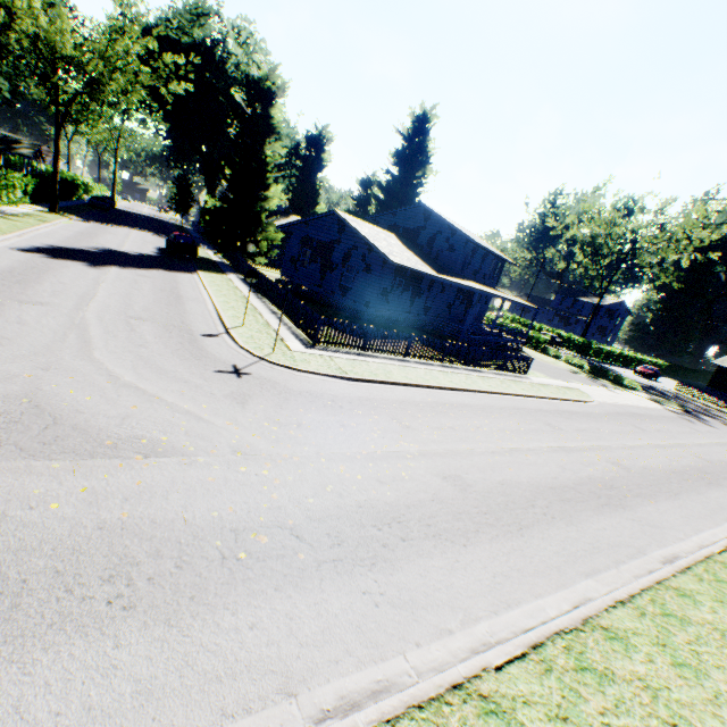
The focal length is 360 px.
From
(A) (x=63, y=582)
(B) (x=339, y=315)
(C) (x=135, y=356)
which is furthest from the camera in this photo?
(B) (x=339, y=315)

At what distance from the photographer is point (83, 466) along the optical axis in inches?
217

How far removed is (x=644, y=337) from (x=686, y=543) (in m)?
84.1

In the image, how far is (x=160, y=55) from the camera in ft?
162

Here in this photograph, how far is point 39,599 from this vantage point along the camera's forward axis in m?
3.69

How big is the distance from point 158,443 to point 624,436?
60.8 ft

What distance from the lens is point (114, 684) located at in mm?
3240

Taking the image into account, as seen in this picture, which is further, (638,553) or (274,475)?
(638,553)

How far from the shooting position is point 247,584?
449 cm

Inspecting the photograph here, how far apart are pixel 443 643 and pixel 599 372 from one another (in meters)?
37.5

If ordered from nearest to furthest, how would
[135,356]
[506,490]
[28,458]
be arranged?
[28,458] < [506,490] < [135,356]

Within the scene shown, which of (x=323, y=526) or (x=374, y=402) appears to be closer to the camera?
(x=323, y=526)

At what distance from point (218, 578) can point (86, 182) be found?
87952 mm

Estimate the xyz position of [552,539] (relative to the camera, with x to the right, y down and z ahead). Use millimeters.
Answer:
(3809, 3534, 7320)

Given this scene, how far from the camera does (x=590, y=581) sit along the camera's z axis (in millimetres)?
6449

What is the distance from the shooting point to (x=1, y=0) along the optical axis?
2472cm

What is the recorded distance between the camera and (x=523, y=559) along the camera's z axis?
6465mm

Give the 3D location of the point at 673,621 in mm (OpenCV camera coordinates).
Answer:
(5033, 4202, 5910)

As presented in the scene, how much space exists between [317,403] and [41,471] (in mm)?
5947

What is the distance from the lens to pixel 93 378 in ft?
26.0

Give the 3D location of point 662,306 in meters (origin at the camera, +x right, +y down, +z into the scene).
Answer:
(61.71, -11.83, 74.94)

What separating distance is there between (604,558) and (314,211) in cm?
6098

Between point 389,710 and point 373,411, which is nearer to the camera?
point 389,710
